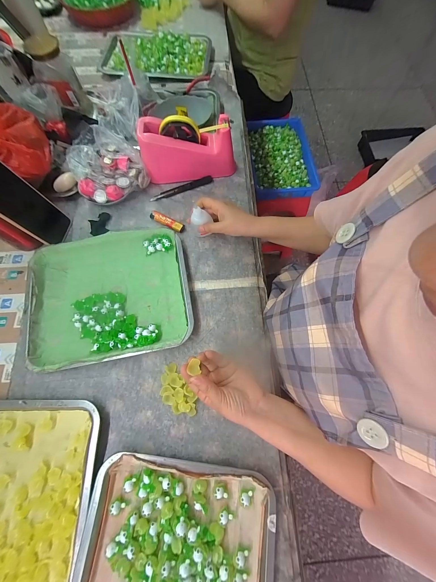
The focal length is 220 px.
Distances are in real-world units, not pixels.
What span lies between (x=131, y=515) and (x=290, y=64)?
132.5cm

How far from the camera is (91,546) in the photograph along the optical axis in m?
0.305

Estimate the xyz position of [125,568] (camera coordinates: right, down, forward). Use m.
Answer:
(-0.125, 0.376, 0.293)

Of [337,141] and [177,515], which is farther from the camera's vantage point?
[337,141]

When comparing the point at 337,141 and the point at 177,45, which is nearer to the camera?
the point at 177,45

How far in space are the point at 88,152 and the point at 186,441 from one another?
23.49 inches

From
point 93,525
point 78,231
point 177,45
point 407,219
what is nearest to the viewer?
point 407,219

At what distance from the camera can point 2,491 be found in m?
0.327

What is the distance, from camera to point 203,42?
62.9 cm

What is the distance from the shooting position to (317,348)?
10.09 inches

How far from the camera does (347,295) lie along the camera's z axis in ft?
0.705

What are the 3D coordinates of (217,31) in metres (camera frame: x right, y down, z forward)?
(0.000, -0.779, 0.651)

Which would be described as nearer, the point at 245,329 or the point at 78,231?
the point at 245,329

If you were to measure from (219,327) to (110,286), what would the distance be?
23.3 centimetres

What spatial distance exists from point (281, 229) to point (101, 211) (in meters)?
0.390

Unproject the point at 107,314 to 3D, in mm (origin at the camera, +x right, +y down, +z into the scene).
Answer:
(-206, 43, 401)

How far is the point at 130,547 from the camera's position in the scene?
29.9 cm

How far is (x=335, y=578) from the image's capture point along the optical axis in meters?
0.836

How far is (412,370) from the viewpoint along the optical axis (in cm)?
16.7

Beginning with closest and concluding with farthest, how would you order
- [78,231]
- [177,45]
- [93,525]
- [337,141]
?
[93,525], [78,231], [177,45], [337,141]

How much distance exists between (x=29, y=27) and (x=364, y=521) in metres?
1.182

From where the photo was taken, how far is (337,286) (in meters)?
0.228

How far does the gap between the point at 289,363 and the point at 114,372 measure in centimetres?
29.8
